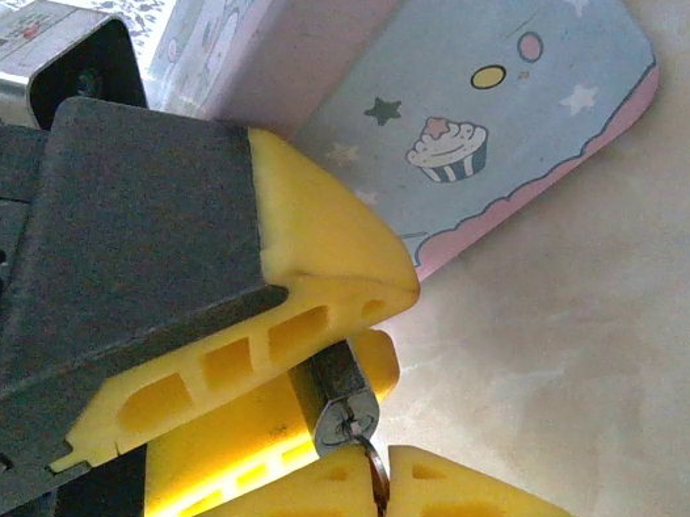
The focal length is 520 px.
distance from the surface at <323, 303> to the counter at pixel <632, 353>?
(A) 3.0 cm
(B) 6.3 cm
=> (B)
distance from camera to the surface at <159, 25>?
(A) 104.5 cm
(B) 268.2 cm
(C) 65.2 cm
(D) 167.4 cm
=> (C)
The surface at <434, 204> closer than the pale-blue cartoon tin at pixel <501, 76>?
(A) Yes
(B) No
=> (B)
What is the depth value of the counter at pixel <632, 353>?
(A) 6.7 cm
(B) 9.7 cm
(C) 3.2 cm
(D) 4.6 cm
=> (B)
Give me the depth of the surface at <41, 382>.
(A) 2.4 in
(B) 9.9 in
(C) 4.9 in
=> (A)
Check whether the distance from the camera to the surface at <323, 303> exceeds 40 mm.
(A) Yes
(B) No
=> (A)
